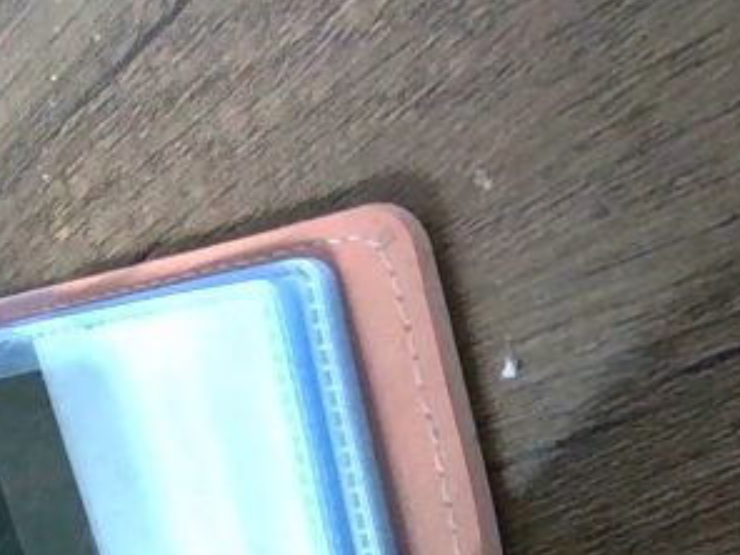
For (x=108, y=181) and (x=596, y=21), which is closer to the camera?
(x=596, y=21)

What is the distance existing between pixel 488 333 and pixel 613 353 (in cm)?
1.3

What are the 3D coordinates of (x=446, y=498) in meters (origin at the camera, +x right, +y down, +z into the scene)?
(0.008, 0.022, 0.096)

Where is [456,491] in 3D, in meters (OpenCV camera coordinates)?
(0.009, 0.021, 0.095)

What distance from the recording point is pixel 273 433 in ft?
0.346

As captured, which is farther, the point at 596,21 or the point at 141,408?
the point at 141,408

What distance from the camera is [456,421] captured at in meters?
0.094

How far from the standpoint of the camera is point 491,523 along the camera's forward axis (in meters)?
0.096

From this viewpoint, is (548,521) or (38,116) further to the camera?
(38,116)

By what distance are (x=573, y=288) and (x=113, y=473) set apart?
0.214 feet

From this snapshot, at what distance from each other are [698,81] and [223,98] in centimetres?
5.4

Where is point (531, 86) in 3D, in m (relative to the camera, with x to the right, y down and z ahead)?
(0.015, -0.017, 0.087)

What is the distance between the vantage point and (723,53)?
76 mm

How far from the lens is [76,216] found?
5.11 inches

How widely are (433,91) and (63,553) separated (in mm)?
80

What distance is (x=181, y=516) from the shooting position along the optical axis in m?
0.117

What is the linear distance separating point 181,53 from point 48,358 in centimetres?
4.3

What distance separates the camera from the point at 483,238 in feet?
0.305

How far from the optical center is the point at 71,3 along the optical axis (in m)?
0.124

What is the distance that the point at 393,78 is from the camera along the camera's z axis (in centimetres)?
9.6

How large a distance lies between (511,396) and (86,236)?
6.3cm
